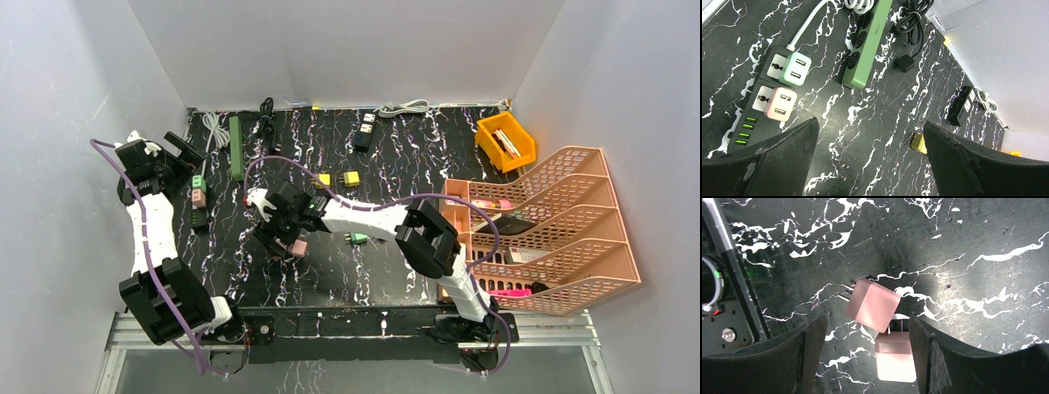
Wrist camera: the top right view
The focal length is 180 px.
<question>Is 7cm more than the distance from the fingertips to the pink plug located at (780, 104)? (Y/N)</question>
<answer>N</answer>
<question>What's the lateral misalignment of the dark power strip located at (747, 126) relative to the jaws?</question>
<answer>Best guess: 165mm left.</answer>
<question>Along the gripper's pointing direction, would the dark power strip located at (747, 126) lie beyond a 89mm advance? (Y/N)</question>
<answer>N</answer>
